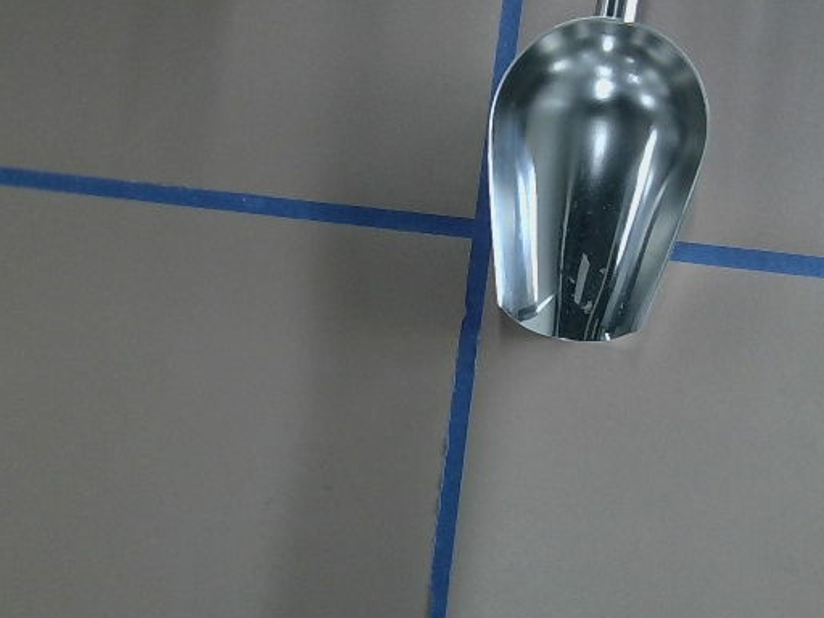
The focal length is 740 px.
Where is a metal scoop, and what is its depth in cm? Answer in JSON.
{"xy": [597, 126], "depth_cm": 34.1}
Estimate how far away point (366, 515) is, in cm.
37.5
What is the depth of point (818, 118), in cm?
36.2
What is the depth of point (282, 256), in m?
0.385
